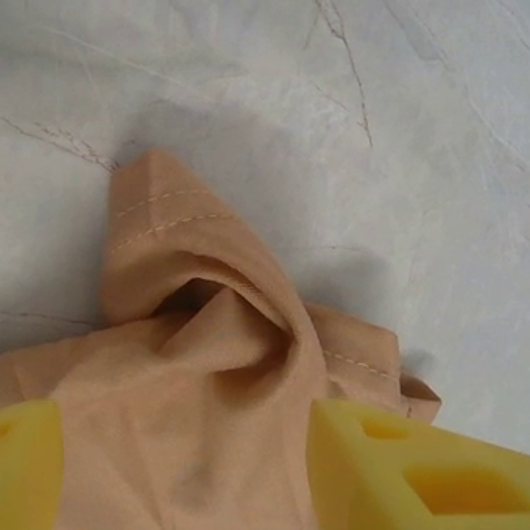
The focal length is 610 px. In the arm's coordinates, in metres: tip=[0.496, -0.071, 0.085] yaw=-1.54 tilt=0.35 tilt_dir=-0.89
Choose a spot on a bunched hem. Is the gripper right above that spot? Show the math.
Bunched hem: at (189, 293)
Spot straight below the gripper: (119, 302)
Error right in the image ≈ 0.016 m
Error up in the image ≈ 0.002 m
Image right, in the arm's axes = (cos(yaw), sin(yaw)) = (cos(-1.54), sin(-1.54)) = (0.031, -1.000)
Image up, in the arm's axes = (-sin(yaw), cos(yaw)) = (1.000, 0.031)
Move = error right · image right + error up · image up = 0.016 · (0.031, -1.000) + 0.002 · (1.000, 0.031) = (0.002, -0.016) m
New position = tip + move = (0.496, -0.071) + (0.002, -0.016) = (0.498, -0.087) m
Length of the move = √(0.002² + (-0.016)²) = 0.016 m
Lined up (within 0.02 m)? 0.016 < 0.02, so yes
